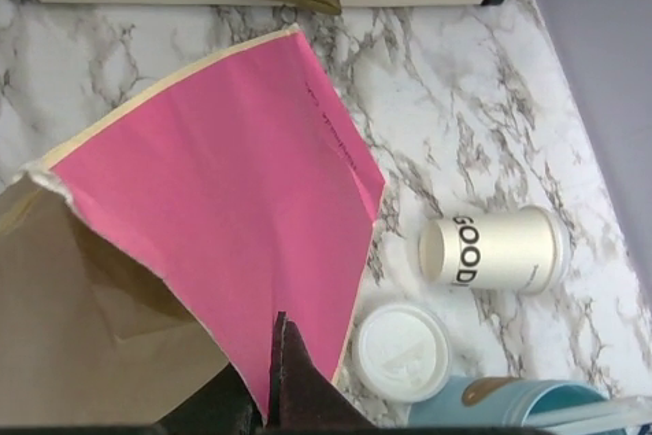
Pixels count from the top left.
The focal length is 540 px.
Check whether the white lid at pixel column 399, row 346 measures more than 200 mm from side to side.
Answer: no
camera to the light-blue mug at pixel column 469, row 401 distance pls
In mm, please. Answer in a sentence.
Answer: From where the picture was taken, the light-blue mug at pixel column 469, row 401 is about 445 mm away.
